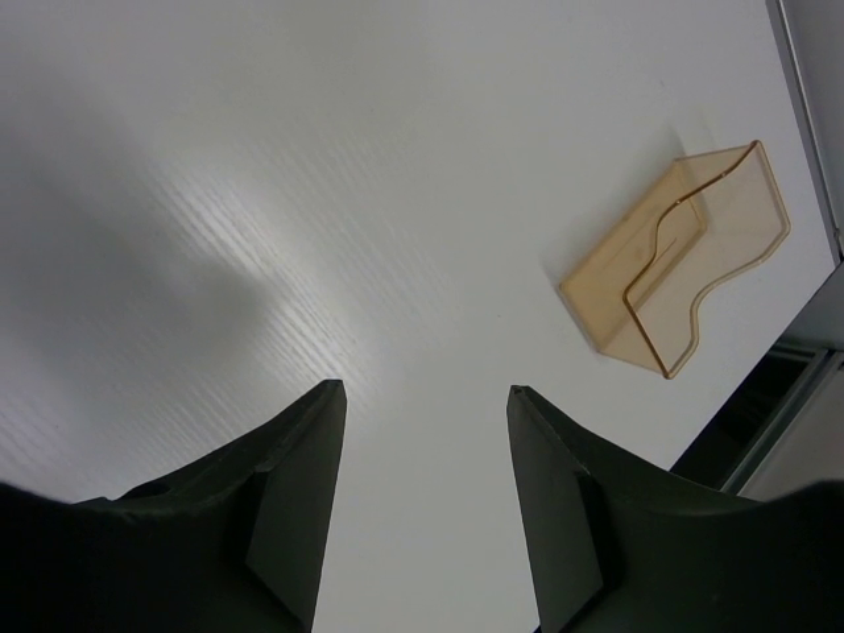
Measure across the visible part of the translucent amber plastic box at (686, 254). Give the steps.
Real size ≈ 17.6 cm
Edge pixels: (598, 350), (769, 166)
Size in the image = √((769 − 598)² + (350 − 166)²) = 251 px
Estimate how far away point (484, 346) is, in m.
0.35
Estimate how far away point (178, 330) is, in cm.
26.2
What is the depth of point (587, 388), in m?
0.40
